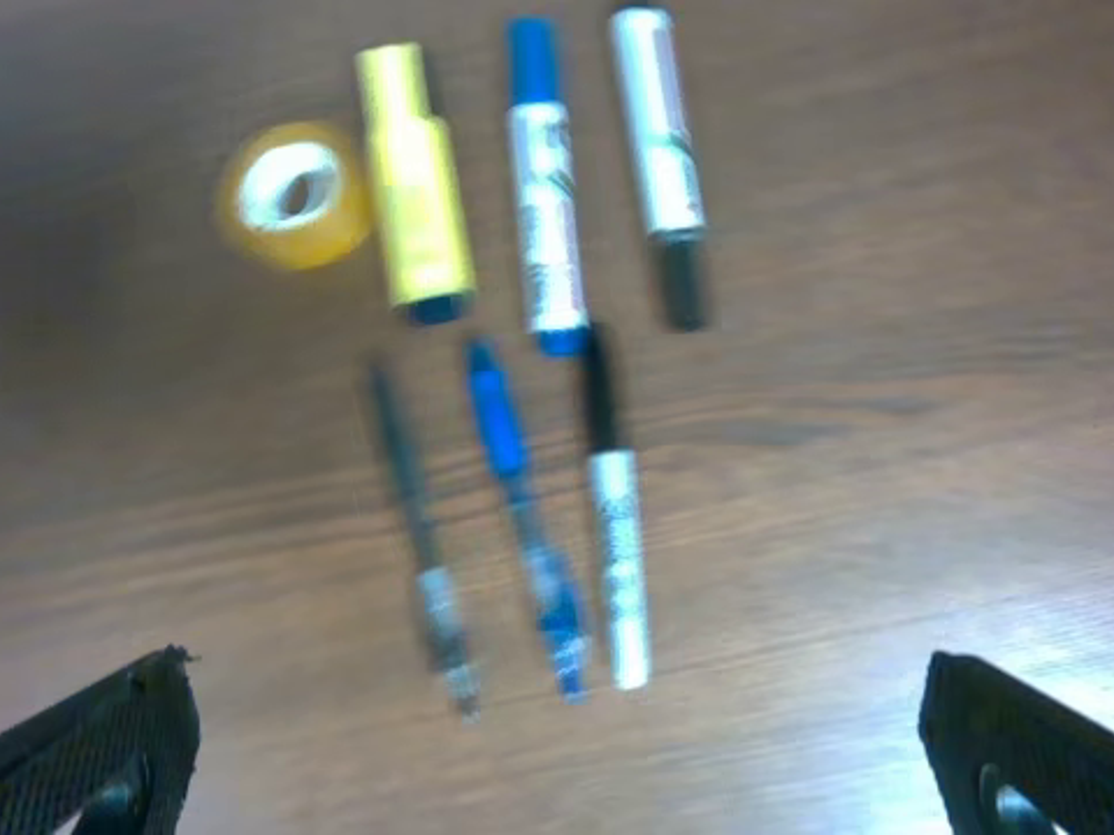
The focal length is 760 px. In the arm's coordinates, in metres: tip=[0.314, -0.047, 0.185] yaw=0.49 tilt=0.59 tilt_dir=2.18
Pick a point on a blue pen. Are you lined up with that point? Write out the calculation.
Blue pen: pixel (555, 592)
Spot straight below the gripper: (608, 589)
Gap right in the picture ≈ -0.020 m
Gap up in the picture ≈ -0.002 m
Picture right, in the arm's axes = (cos(yaw), sin(yaw)) = (cos(0.49), sin(0.49)) = (0.882, 0.471)
Picture up, in the arm's axes = (-sin(yaw), cos(yaw)) = (-0.471, 0.882)
Move = gap right · picture right + gap up · picture up = -0.020 · (0.882, 0.471) + (-0.002) · (-0.471, 0.882) = (-0.017, -0.011) m
Target = tip + move = (0.314, -0.047) + (-0.017, -0.011) = (0.297, -0.058) m
Distance to move = √((-0.017)² + (-0.011)²) = 0.02025 m
Lined up (within 0.02 m)? 0.02025 ≥ 0.02, so no
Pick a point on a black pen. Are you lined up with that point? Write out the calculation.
Black pen: pixel (611, 455)
Spot straight below the gripper: (608, 589)
Gap right in the picture ≈ 0.001 m
Gap up in the picture ≈ 0.049 m
Picture right, in the arm's axes = (cos(yaw), sin(yaw)) = (cos(0.49), sin(0.49)) = (0.882, 0.471)
Picture up, in the arm's axes = (-sin(yaw), cos(yaw)) = (-0.471, 0.882)
Move = gap right · picture right + gap up · picture up = 0.001 · (0.882, 0.471) + 0.049 · (-0.471, 0.882) = (-0.022, 0.044) m
Target = tip + move = (0.314, -0.047) + (-0.022, 0.044) = (0.292, -0.003) m
Distance to move = √((-0.022)² + 0.044²) = 0.049 m
Lined up (within 0.02 m)? 0.049 ≥ 0.02, so no
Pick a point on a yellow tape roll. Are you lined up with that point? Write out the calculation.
Yellow tape roll: pixel (291, 195)
Spot straight below the gripper: (608, 589)
Gap right in the picture ≈ -0.135 m
Gap up in the picture ≈ 0.159 m
Picture right, in the arm's axes = (cos(yaw), sin(yaw)) = (cos(0.49), sin(0.49)) = (0.882, 0.471)
Picture up, in the arm's axes = (-sin(yaw), cos(yaw)) = (-0.471, 0.882)
Move = gap right · picture right + gap up · picture up = -0.135 · (0.882, 0.471) + 0.159 · (-0.471, 0.882) = (-0.194, 0.077) m
Target = tip + move = (0.314, -0.047) + (-0.194, 0.077) = (0.120, 0.030) m
Distance to move = √((-0.194)² + 0.077²) = 0.209 m
Lined up (within 0.02 m)? 0.209 ≥ 0.02, so no
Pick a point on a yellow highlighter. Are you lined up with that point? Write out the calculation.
Yellow highlighter: pixel (416, 189)
Spot straight below the gripper: (608, 589)
Gap right in the picture ≈ -0.077 m
Gap up in the picture ≈ 0.155 m
Picture right, in the arm's axes = (cos(yaw), sin(yaw)) = (cos(0.49), sin(0.49)) = (0.882, 0.471)
Picture up, in the arm's axes = (-sin(yaw), cos(yaw)) = (-0.471, 0.882)
Move = gap right · picture right + gap up · picture up = -0.077 · (0.882, 0.471) + 0.155 · (-0.471, 0.882) = (-0.141, 0.100) m
Target = tip + move = (0.314, -0.047) + (-0.141, 0.100) = (0.173, 0.053) m
Distance to move = √((-0.141)² + 0.100²) = 0.173 m
Lined up (within 0.02 m)? 0.173 ≥ 0.02, so no
